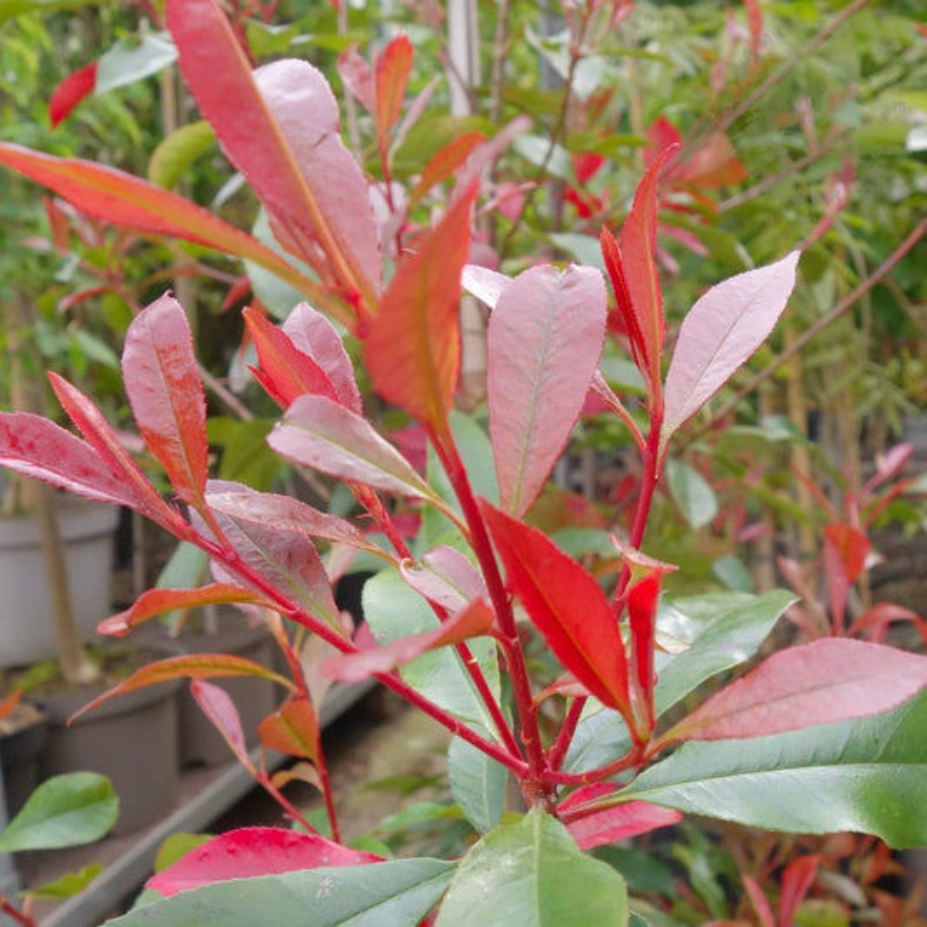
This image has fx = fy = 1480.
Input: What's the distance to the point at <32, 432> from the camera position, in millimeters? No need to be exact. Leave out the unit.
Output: 410
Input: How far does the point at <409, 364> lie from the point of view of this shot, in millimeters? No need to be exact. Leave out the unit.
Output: 348
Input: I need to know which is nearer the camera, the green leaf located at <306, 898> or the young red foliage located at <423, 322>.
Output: young red foliage
